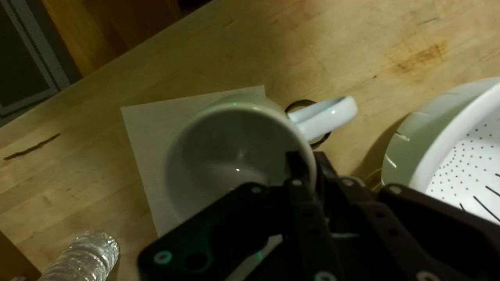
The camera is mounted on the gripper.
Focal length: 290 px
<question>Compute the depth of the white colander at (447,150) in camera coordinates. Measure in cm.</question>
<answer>20.9 cm</answer>
